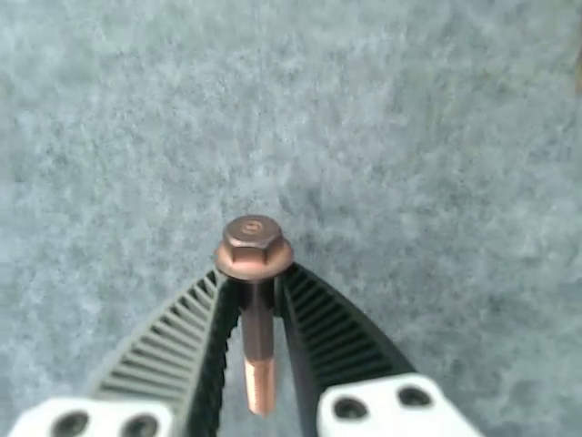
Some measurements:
Estimate, in the real 3D scene, the distance from the spot at pixel x=228, y=309 to the copper bolt located at x=255, y=250. Report lengths in mm. Format: JSON

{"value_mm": 17}

Estimate, in the real 3D scene, the distance from the spot at pixel x=22, y=242 to the spot at pixel x=54, y=77. Report lengths in mm. Format: JSON

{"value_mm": 67}

Estimate, in the real 3D scene, the distance from the spot at pixel x=109, y=266 to the spot at pixel x=192, y=244. Report lengths in mm. Format: JSON

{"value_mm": 33}

Estimate, in the real 3D scene, the distance from the spot at pixel x=399, y=153 to the spot at pixel x=217, y=360. Report lengths in mm. Format: JSON

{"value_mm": 106}

Can you tell how far the copper bolt located at x=255, y=250 is from the camera? Report lengths in mm. Format: JSON

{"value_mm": 106}

What's the range from the camera to the spot at pixel x=54, y=77? Report lengths in mm. Format: JSON

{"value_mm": 168}

Depth-wise, how much farther is the spot at pixel x=192, y=244 than the spot at pixel x=217, y=360? Report lengths in mm. Format: JSON

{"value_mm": 66}

